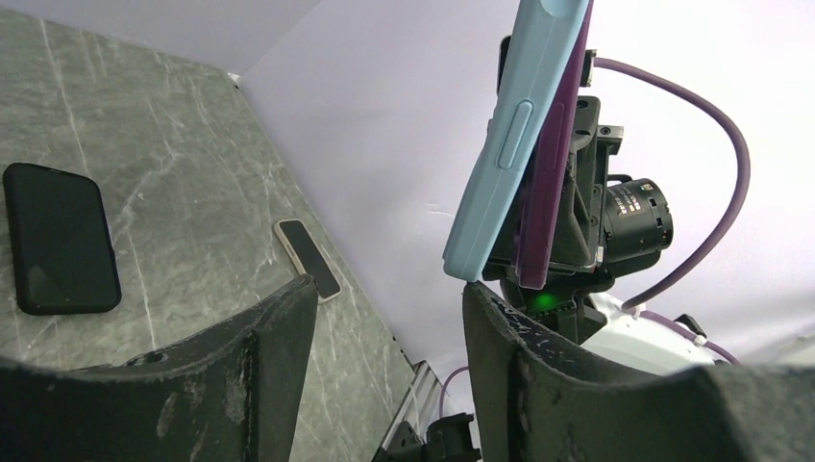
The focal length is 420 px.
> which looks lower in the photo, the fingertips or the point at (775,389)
The point at (775,389)
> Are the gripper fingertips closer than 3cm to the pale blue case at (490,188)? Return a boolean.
False
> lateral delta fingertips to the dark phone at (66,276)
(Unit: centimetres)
29.6 to the left
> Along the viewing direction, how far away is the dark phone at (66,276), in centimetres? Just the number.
36.4
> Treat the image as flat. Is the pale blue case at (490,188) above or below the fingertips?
Above
